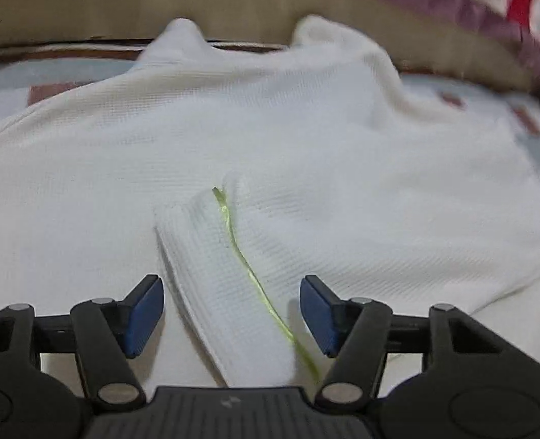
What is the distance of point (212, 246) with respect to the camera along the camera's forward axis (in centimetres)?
17.8

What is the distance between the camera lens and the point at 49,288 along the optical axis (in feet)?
0.51

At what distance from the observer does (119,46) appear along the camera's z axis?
1.000 ft

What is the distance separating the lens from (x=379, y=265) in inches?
8.08

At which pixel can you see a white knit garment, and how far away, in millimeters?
[102, 186], 201 millimeters

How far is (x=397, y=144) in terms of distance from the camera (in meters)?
0.29

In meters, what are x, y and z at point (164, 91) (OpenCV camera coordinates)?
(-0.073, -0.090, 0.253)

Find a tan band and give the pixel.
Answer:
(122,2)

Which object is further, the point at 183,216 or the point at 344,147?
the point at 344,147

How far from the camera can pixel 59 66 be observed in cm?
26.9

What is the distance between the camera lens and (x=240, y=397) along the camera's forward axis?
0.06 meters

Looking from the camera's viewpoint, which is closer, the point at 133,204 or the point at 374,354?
the point at 374,354

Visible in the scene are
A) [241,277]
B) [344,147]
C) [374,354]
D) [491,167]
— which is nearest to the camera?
[374,354]

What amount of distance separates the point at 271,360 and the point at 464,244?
0.16 m

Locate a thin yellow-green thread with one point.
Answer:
(250, 272)

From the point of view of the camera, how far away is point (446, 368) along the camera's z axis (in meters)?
0.07

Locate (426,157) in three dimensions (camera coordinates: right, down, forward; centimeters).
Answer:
(12.5, -4.7, 28.5)

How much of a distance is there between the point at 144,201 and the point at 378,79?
0.24 meters

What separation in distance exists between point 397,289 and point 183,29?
26.4 cm

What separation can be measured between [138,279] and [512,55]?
60.5 cm
